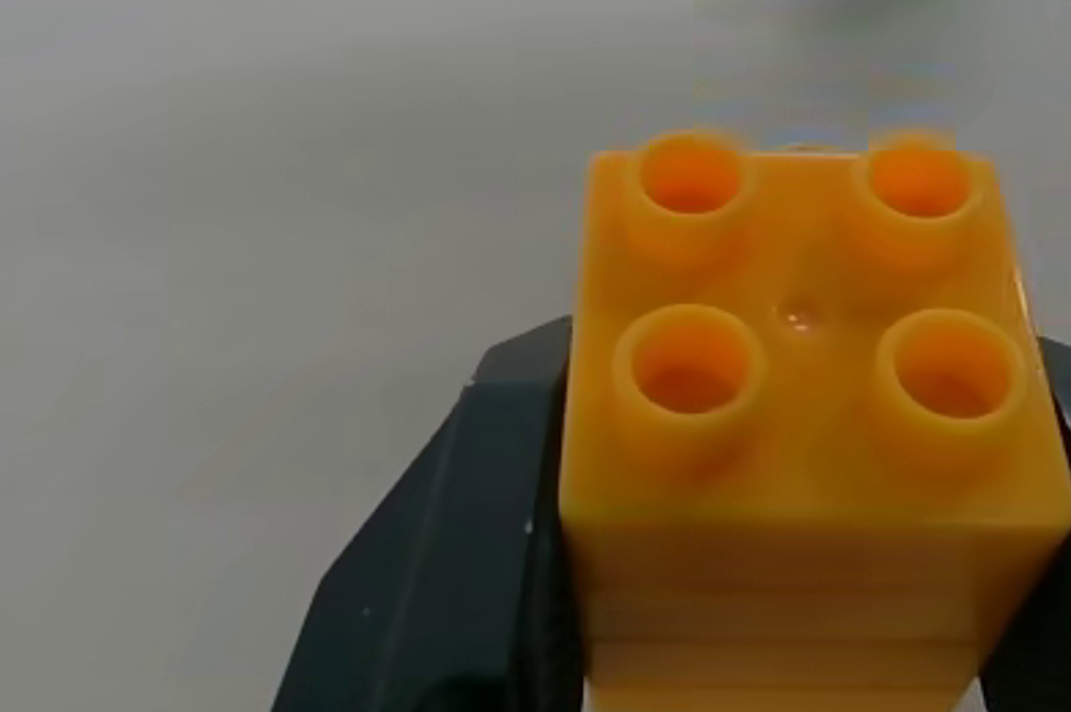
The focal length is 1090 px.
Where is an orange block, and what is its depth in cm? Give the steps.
Position in the image: (817, 499)
Endpoints: (566, 424), (1056, 430)
Apparent size = sqrt((1056 - 566)**2 + (430 - 424)**2) = 490 px
Real size ~ 3.2 cm
Distance from the camera = focal length * real size / apparent size = 1090 * 3.2 / 490 = 7.1 cm
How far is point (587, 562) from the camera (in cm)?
7.1
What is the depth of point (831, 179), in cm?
8.3
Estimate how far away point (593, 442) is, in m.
0.070
